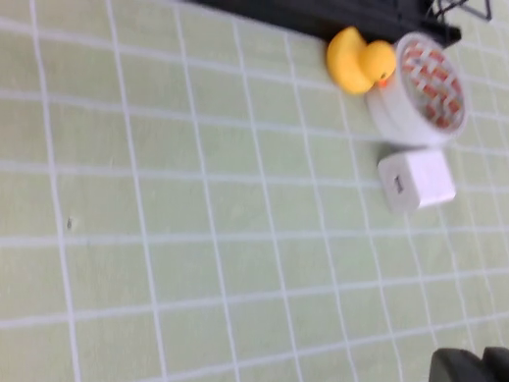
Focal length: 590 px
(1) How far away does the white cube at (416,177) sit from the point where this was shot?
a. 21 centimetres b. 46 centimetres
Solution: b.
(2) How far away does the yellow rubber duck at (359,64) sit from the point where this was shot?
a. 79 centimetres b. 46 centimetres c. 27 centimetres
Solution: b.
(3) 11 centimetres: is the yellow rubber duck at (359,64) wider than that?
a. Yes b. No
Solution: b.
